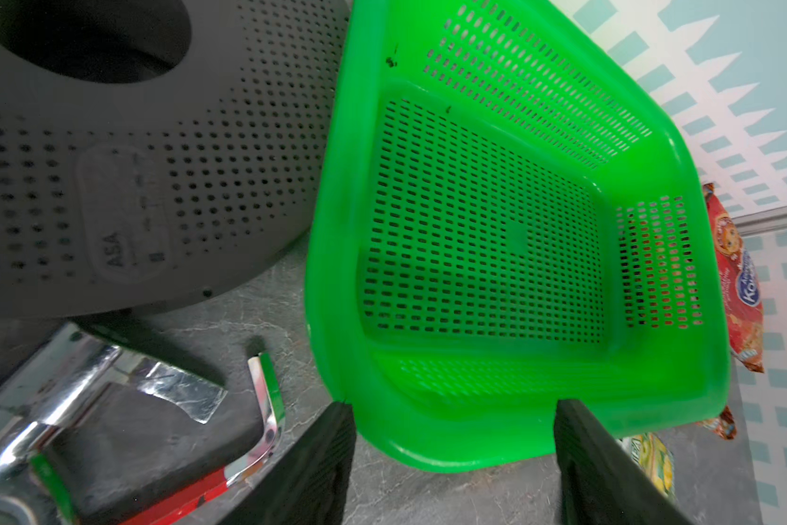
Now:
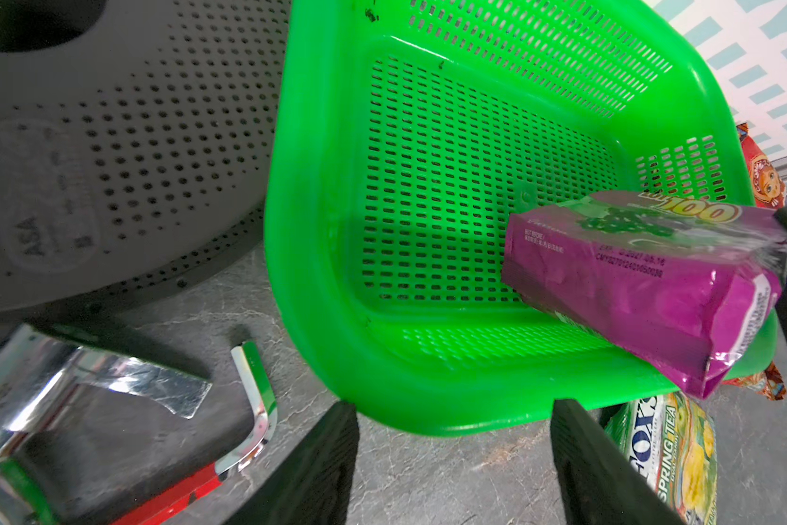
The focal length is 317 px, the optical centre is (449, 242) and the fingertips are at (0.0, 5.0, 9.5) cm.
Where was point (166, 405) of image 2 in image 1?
[185, 409]
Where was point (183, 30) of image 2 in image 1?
[253, 74]
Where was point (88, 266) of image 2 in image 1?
[157, 279]
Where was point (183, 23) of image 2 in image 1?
[253, 67]
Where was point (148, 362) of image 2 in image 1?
[172, 366]
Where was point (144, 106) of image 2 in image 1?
[216, 138]
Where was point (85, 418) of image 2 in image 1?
[104, 417]
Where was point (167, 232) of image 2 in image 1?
[224, 253]
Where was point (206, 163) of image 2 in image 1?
[262, 192]
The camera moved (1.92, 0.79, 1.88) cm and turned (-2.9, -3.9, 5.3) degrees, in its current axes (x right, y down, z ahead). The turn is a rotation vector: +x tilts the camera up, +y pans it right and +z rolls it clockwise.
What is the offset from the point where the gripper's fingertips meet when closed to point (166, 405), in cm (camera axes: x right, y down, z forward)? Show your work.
In image 1: (185, 409)
Lens distortion: small
Without the rotation = (185, 409) rotated by (2.9, 3.9, -5.3) degrees = (240, 402)
Shift in x = 240 - 166 = 74 px
Pixels from centre = 240 - 449 = -209 px
Depth = (focal length * move right - pixels from centre * move ahead) / shift = (317 * 1.92 - (-209) * 1.88) / 74 = (608.64 - (-392.92)) / 74 = 1001.56 / 74 = 13.5 cm
Right of the camera ≈ -12.1 cm
Down from the camera ≈ 6.5 cm
From the fingertips = (right, down, depth) - fingertips = (-12.1, 6.5, 13.5) - (0.0, 5.0, 9.5) = (-12.1, 1.5, 4.0) cm
Would closing now pinch that exact spot? no
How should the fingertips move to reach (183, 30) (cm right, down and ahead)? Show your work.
In image 1: (253, 74)
Lens distortion: small
Without the rotation = (253, 74) rotated by (2.9, 3.9, -5.3) degrees = (262, 78)
Shift in x = 262 - 183 = 79 px
Pixels from centre = 262 - 449 = -187 px
Depth = (focal length * move right - pixels from centre * move ahead) / shift = (317 * 1.92 - (-187) * 1.88) / 79 = (608.64 - (-351.56)) / 79 = 960.2 / 79 = 12.2 cm
Right of the camera ≈ -10.3 cm
Down from the camera ≈ -7.6 cm
From the fingertips = (right, down, depth) - fingertips = (-10.3, -7.6, 12.2) - (0.0, 5.0, 9.5) = (-10.3, -12.6, 2.7) cm
Would closing now pinch that exact spot? no
